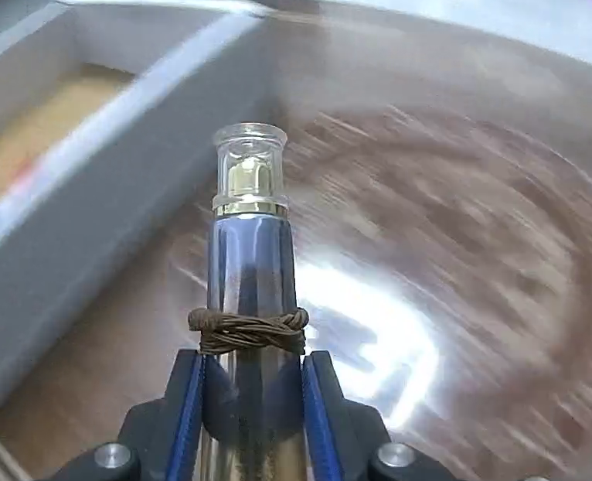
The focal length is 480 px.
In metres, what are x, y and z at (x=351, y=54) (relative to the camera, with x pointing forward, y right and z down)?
(0.507, 0.065, -0.209)

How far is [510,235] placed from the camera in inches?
12.79

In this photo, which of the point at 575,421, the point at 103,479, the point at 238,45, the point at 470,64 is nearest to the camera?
the point at 103,479

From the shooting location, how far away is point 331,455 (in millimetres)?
82

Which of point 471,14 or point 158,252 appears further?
point 471,14

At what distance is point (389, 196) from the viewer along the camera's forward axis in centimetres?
36.2

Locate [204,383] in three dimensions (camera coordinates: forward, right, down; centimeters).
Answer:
(11.1, -2.2, 3.5)

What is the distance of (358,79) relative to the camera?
0.472 meters

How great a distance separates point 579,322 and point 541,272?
1.81 inches

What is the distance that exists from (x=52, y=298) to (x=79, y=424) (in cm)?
9.9

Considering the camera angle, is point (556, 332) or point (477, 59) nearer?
point (556, 332)

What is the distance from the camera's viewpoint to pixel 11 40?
0.480 meters

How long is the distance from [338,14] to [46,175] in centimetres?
45.7

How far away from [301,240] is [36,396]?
0.720 ft

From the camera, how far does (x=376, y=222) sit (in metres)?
0.346

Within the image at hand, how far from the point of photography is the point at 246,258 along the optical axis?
128 millimetres

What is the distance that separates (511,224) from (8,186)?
470mm

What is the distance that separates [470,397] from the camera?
0.836ft

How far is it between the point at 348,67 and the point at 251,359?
43.7 centimetres

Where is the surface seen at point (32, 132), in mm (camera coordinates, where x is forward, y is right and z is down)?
(489, -308, -129)

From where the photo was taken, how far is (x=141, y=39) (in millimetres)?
514

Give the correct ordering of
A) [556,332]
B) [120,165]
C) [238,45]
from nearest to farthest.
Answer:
[556,332], [120,165], [238,45]

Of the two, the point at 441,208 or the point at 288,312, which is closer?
the point at 288,312
